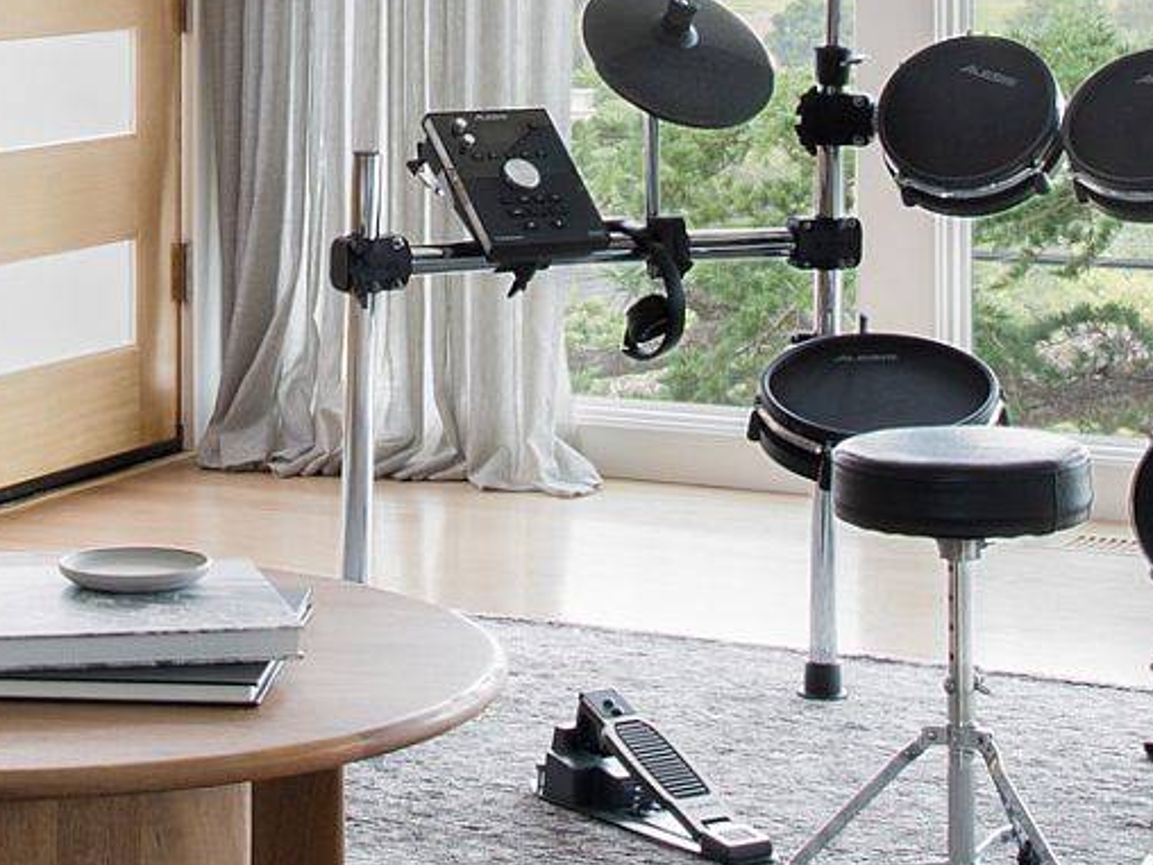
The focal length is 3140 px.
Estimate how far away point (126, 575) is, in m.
2.922
